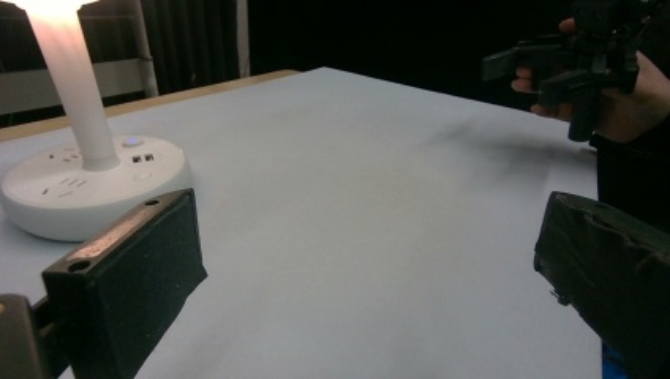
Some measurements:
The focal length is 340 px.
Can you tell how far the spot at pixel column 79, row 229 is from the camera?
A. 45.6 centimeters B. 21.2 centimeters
B

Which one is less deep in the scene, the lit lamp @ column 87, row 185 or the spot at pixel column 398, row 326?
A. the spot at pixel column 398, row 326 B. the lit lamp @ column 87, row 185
A

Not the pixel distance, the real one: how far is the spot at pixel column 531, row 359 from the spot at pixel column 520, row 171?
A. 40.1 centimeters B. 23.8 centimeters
B

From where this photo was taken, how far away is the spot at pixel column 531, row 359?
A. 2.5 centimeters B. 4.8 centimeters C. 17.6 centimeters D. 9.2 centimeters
C

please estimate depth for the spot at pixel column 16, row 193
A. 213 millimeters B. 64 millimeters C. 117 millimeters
A

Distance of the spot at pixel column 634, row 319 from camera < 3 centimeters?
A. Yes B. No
B

